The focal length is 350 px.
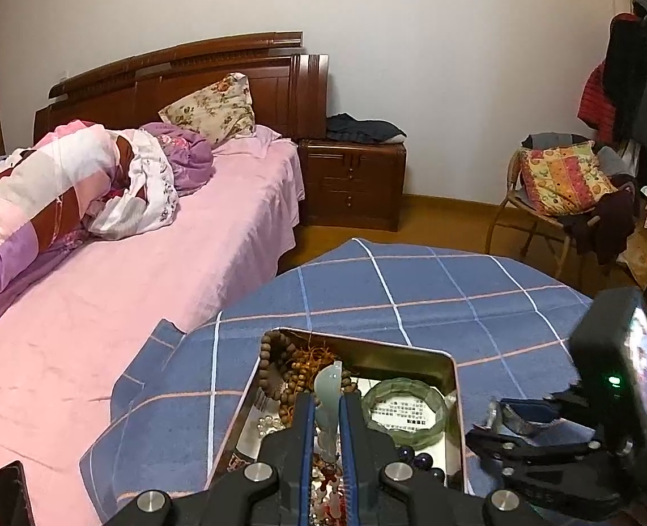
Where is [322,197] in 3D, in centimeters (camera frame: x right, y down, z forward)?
(-0.4, -34.2, 180.2)

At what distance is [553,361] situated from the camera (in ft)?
0.988

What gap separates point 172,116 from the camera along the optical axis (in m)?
1.579

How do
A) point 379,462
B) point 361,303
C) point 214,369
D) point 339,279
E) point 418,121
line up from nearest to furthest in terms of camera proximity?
point 379,462 → point 214,369 → point 361,303 → point 339,279 → point 418,121

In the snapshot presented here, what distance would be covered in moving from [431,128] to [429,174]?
0.308 m

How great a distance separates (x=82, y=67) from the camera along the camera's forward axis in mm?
1690

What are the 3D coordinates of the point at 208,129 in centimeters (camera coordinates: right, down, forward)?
(-53.6, -64.6, 151.2)

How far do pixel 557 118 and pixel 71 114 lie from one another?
10.326ft

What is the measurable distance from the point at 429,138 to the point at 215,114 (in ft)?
4.092

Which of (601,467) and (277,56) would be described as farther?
(277,56)

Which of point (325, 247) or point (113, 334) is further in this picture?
point (325, 247)

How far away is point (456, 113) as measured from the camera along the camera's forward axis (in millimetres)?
1899

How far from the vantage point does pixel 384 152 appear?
1.665 m

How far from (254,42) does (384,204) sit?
45.54 inches

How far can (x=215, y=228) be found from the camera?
2.900ft

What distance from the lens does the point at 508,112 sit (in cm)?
185.2

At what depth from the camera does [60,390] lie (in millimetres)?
403
